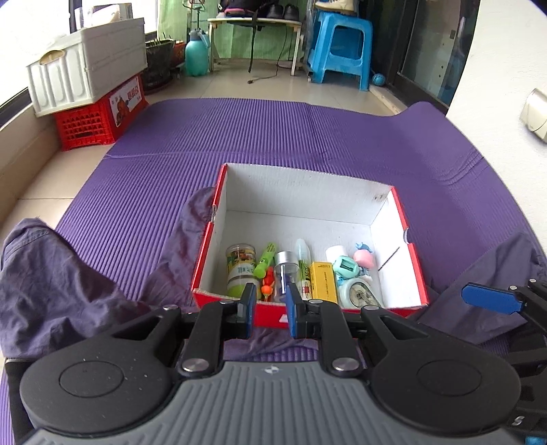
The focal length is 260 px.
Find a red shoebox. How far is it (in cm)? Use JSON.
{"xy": [396, 208], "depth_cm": 36.2}
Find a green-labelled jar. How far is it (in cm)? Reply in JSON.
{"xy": [241, 270], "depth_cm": 33.6}
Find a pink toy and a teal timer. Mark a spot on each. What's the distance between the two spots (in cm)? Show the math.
Pink toy: pixel (364, 257), depth ≈ 38.7 cm
Teal timer: pixel (345, 267), depth ≈ 35.7 cm
Difference across the image ≈ 4.1 cm
Depth difference = 38.7 - 35.7 = 3.0 cm
Total distance = sqrt(difference across the image^2 + depth difference^2) = sqrt(4.1^2 + 3.0^2) = 5.1 cm
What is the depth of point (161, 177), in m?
0.536
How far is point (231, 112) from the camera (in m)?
0.798
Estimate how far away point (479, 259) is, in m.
0.353
